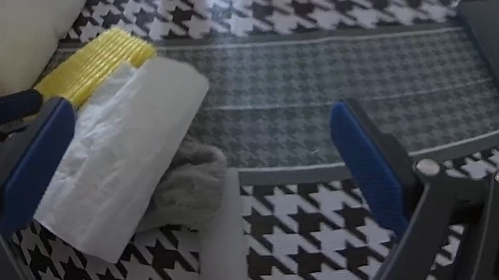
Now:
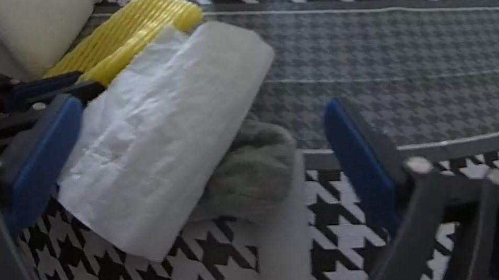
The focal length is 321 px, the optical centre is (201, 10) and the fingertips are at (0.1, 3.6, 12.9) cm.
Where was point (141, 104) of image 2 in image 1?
[93, 128]
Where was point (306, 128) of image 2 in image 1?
[242, 149]
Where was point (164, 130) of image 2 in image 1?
[112, 150]
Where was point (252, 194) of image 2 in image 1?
[190, 204]
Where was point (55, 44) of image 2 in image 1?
[24, 76]
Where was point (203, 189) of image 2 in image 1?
[149, 201]
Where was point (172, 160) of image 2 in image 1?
[117, 174]
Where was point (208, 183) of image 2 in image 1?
[153, 196]
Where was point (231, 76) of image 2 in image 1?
[168, 104]
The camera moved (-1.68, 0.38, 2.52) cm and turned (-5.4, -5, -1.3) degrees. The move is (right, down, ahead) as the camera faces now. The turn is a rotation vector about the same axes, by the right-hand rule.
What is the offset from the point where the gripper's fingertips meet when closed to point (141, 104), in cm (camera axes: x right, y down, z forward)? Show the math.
Match in image 1: (93, 128)
Lens distortion: too large to triangulate
Depth by eye ~ 13.7 cm
Right of the camera ~ -2.7 cm
Down from the camera ~ 4.2 cm
From the fingertips = (right, down, depth) - fingertips = (-2.7, 4.2, 13.7) - (0.1, 3.6, 12.9) = (-2.8, 0.6, 0.8) cm
Would the fingertips close on that exact spot? maybe
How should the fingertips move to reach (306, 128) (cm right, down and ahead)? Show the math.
Match in image 1: (242, 149)
Lens distortion: too large to triangulate
Depth by eye ~ 15.4 cm
Right of the camera ~ 5.5 cm
Down from the camera ~ 6.2 cm
From the fingertips = (right, down, depth) - fingertips = (5.5, 6.2, 15.4) - (0.1, 3.6, 12.9) = (5.4, 2.6, 2.5) cm
Would the fingertips close on that exact spot? no
